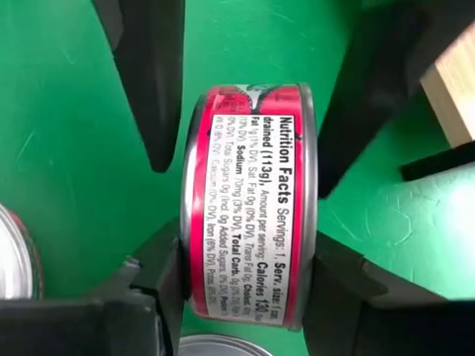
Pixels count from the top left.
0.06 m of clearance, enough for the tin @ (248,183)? Yes
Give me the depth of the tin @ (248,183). Roughly 85 mm
